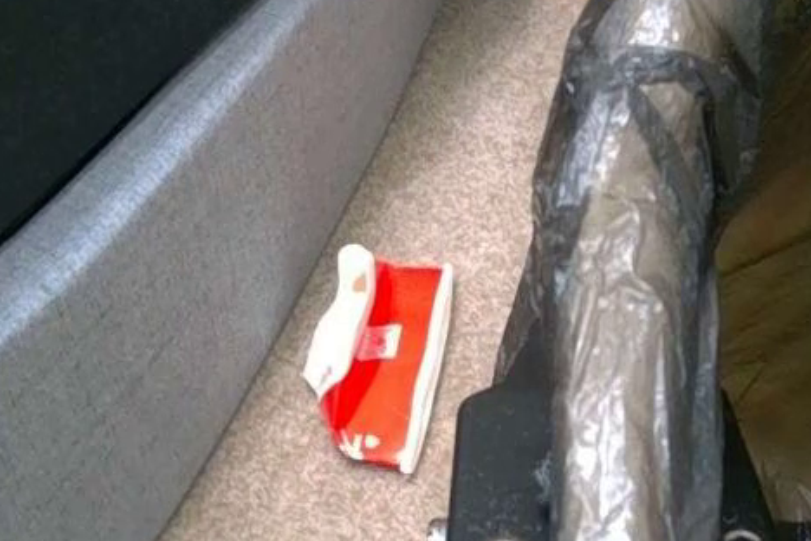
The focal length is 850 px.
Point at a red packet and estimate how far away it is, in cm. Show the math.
Position in the image: (378, 342)
Edges: (311, 344), (438, 372)
Size in pixels = √((438 − 311)² + (372 − 344)²) = 130 px
Actual size ≈ 10.1 cm
Distance = focal length × actual size / size in pixels = 850 × 10.1 / 130 = 66.0 cm
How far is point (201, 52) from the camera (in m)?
0.62
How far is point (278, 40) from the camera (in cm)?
66.1
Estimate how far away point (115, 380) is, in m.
0.56
